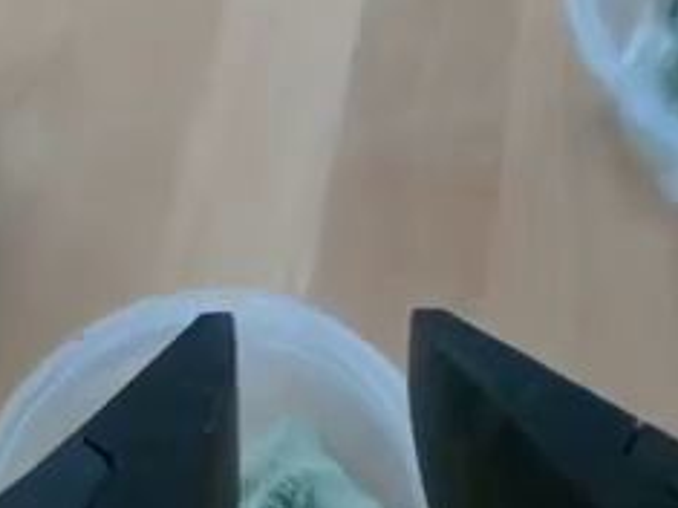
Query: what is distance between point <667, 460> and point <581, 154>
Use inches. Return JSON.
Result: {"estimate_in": 8.1}
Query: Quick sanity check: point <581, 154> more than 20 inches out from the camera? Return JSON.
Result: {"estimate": false}
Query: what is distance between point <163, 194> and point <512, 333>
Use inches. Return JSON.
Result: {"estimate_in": 4.3}
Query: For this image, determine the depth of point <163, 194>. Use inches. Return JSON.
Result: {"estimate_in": 11.1}
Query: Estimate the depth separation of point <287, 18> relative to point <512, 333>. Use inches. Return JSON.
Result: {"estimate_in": 2.1}
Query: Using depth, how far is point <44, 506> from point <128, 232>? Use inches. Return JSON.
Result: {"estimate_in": 8.7}
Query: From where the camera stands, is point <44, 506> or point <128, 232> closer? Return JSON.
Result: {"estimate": "point <44, 506>"}
